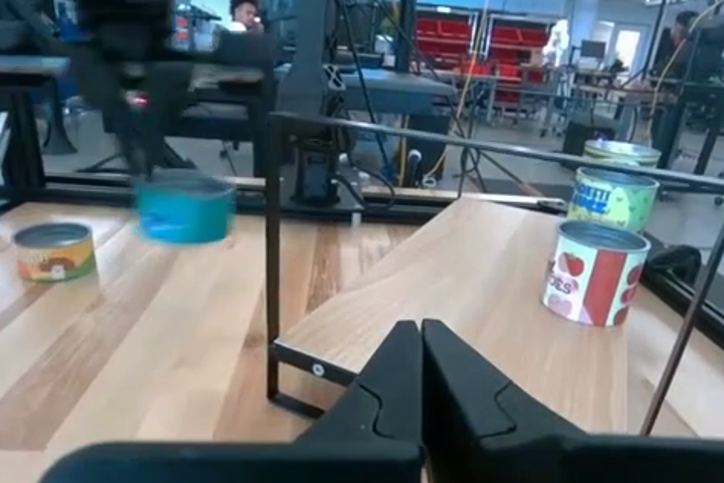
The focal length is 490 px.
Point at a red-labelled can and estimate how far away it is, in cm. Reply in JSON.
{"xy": [601, 251], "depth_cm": 33.0}
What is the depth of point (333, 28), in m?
0.567
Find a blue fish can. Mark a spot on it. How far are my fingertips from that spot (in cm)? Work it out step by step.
Where the fingertips would meet: pixel (414, 343), depth ≈ 10.9 cm
Blue fish can: pixel (184, 200), depth ≈ 32.9 cm
Forward = object depth − fingertip depth = 32.9 − 10.9 = 22.0 cm
Right of the fingertips ≈ -13.3 cm
Down from the fingertips ≈ -5.8 cm
Distance = √(forward² + right² + down²) = √(22.0² + (-13.3)² + (-5.8)²) = 26.4 cm
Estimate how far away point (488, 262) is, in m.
0.444
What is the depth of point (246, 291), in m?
0.454
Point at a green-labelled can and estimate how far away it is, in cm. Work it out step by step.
Position in the image: (614, 196)
Edge pixels: (574, 190), (653, 207)
Size in pixels = √((653 − 574)² + (207 − 190)²) = 81 px
Real size ≈ 6.3 cm
Distance = focal length × real size / size in pixels = 490 × 6.3 / 81 = 38.1 cm
